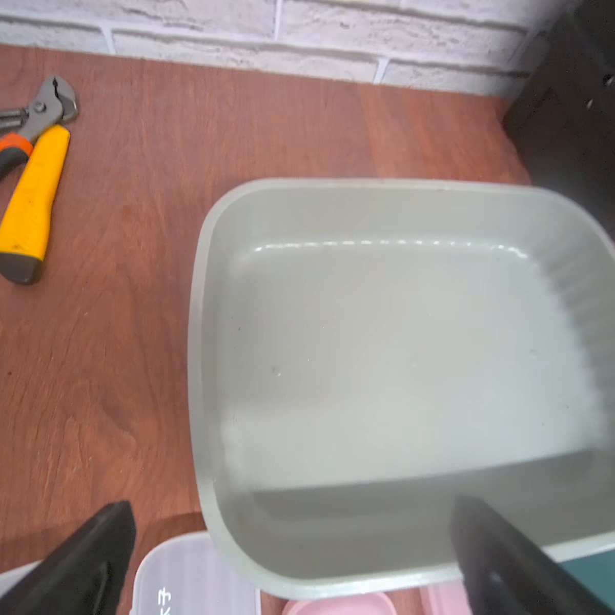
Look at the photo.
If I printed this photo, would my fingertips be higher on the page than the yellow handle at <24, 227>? no
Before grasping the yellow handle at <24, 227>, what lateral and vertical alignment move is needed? left 21.6 cm and up 2.3 cm
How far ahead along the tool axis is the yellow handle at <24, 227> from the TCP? 21.1 cm
